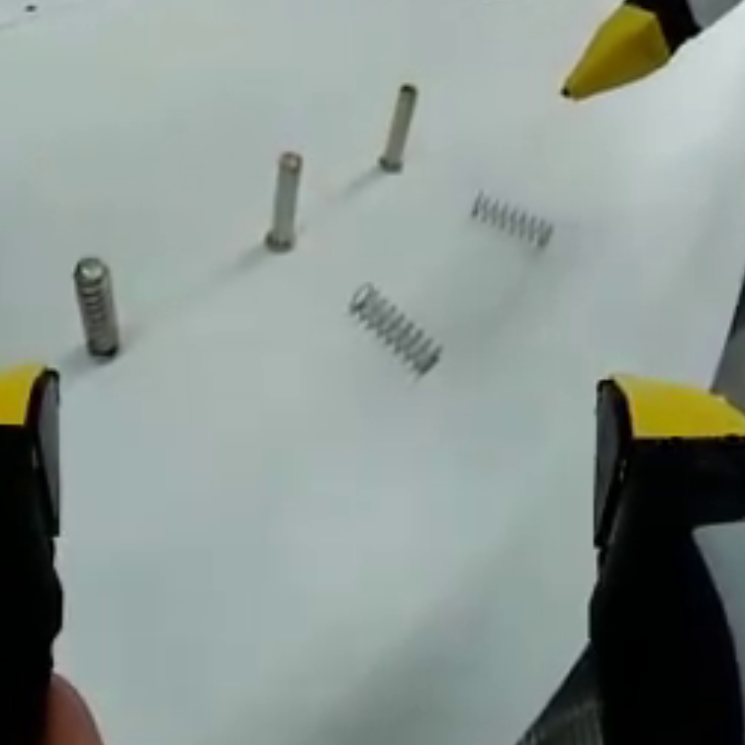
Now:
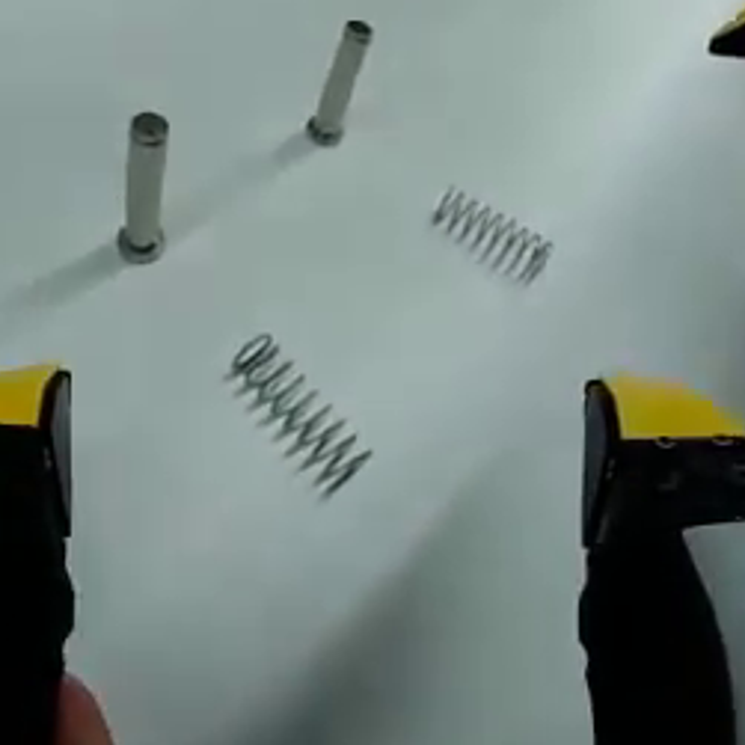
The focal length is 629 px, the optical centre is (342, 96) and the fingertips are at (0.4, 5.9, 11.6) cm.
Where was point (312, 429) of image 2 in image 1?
[403, 338]
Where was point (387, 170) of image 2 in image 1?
[437, 186]
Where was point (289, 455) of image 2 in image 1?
[392, 357]
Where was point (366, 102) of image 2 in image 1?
[417, 142]
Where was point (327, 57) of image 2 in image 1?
[388, 113]
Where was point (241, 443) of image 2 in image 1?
[361, 357]
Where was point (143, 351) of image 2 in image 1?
[291, 306]
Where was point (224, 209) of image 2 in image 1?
[325, 221]
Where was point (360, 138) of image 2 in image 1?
[415, 167]
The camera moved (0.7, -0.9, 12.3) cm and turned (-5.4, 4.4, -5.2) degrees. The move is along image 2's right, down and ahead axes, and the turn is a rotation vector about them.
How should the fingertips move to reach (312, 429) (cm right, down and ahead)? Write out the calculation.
Match in image 1: (403, 338)
Lens distortion: large, but it mostly cancels out here
Without the rotation = (403, 338) rotated by (5.4, -4.4, 5.2) degrees = (335, 274)
Disparity in y = 274 − 429 = -155 px
Pixels from centre = 274 − 96 = 178 px
Depth = (focal length × move down − pixels from centre × move ahead) ÷ disparity = (629 × (-0.9) − 178 × 12.3) ÷ (-155) = (-566.1 − 2189.4) ÷ (-155) = -2755.5 ÷ (-155) = 17.8 cm
Right of the camera ≈ -0.9 cm
Down from the camera ≈ 10.5 cm
From the fingertips = (right, down, depth) − fingertips = (-0.9, 10.5, 17.8) − (0.4, 5.9, 11.6) = (-1.3, 4.6, 6.2) cm
Between the fingers? no
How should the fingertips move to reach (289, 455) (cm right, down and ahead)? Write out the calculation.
Match in image 1: (392, 357)
Lens distortion: too large to triangulate
Depth ≈ 16.5 cm
Right of the camera ≈ -1.6 cm
Down from the camera ≈ 10.7 cm
From the fingertips = (right, down, depth) − fingertips = (-1.6, 10.7, 16.5) − (0.4, 5.9, 11.6) = (-2.0, 4.8, 4.9) cm
Between the fingers? no
